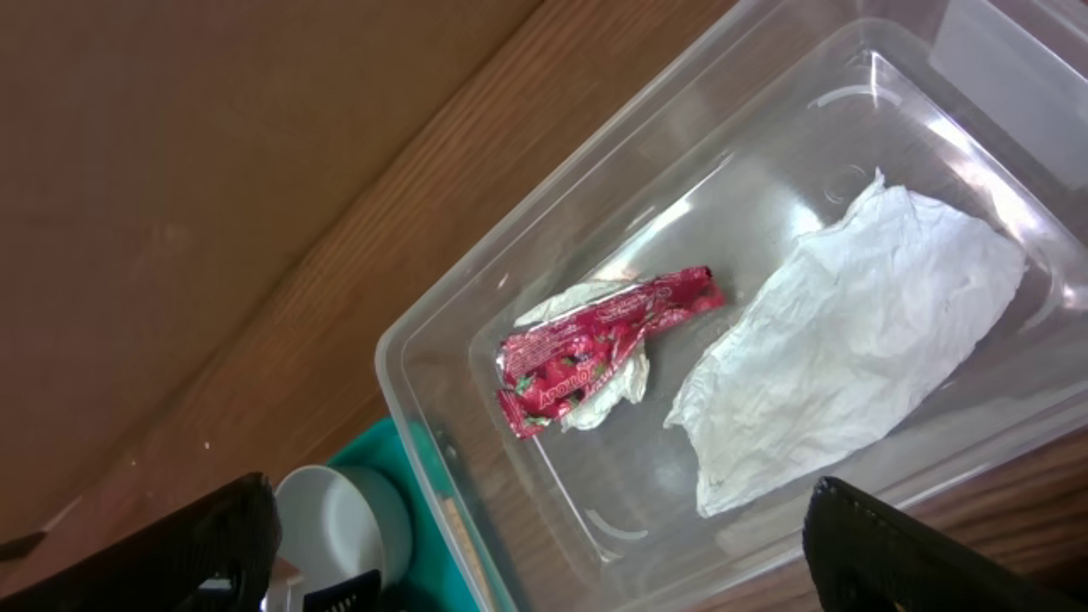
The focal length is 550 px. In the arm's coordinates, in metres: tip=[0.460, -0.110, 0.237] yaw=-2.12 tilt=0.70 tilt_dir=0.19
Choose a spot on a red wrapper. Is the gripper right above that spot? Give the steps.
Red wrapper: at (561, 357)
Where the gripper would land: (752, 397)
Offset right in the picture: about -0.098 m
Offset up in the picture: about 0.020 m
Picture right, in the arm's axes = (cos(yaw), sin(yaw)) = (cos(-2.12), sin(-2.12)) = (-0.522, -0.853)
Picture up, in the arm's axes = (-sin(yaw), cos(yaw)) = (0.853, -0.522)
Move = offset right * picture right + offset up * picture up = -0.098 * (-0.522, -0.853) + 0.020 * (0.853, -0.522) = (0.068, 0.073) m
Target = tip + move = (0.460, -0.110) + (0.068, 0.073) = (0.528, -0.037) m
Length of the move = sqrt(0.068^2 + 0.073^2) = 0.100 m
Lined up (within 0.02 m)? 0.100 >= 0.02, so no
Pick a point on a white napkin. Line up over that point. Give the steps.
White napkin: at (881, 300)
Where the gripper would land: (752, 397)
Offset right in the picture: about 0.060 m
Offset up in the picture: about 0.049 m
Picture right, in the arm's axes = (cos(yaw), sin(yaw)) = (cos(-2.12), sin(-2.12)) = (-0.522, -0.853)
Picture up, in the arm's axes = (-sin(yaw), cos(yaw)) = (0.853, -0.522)
Move = offset right * picture right + offset up * picture up = 0.060 * (-0.522, -0.853) + 0.049 * (0.853, -0.522) = (0.010, -0.077) m
Target = tip + move = (0.460, -0.110) + (0.010, -0.077) = (0.470, -0.187) m
Length of the move = sqrt(0.010^2 + (-0.077)^2) = 0.078 m
Lined up already (within 0.02 m)? 0.078 >= 0.02, so no
